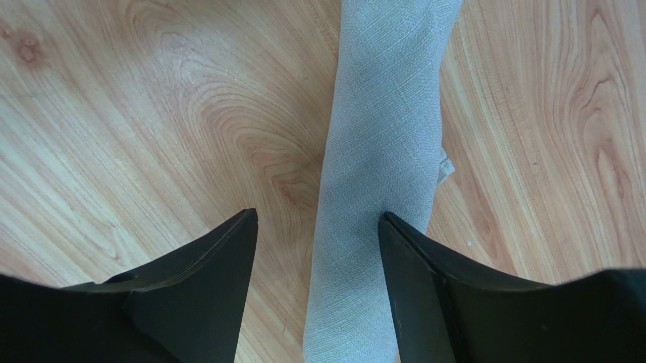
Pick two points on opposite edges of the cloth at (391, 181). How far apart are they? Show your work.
True size ≈ 5.4 cm
Edge pixels: (322, 174), (436, 187)
Size in pixels = sqrt((436 - 322)^2 + (187 - 174)^2) = 115 px
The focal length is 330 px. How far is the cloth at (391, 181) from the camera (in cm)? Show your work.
Distance from the camera = focal length * true size / size in pixels = 330 * 5.4 / 115 = 15.5 cm
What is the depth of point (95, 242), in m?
0.161
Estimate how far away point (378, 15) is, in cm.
13.6
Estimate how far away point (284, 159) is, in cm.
17.0
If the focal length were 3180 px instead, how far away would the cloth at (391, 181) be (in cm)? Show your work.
Distance from the camera = focal length * true size / size in pixels = 3180 * 5.4 / 115 = 149.3 cm
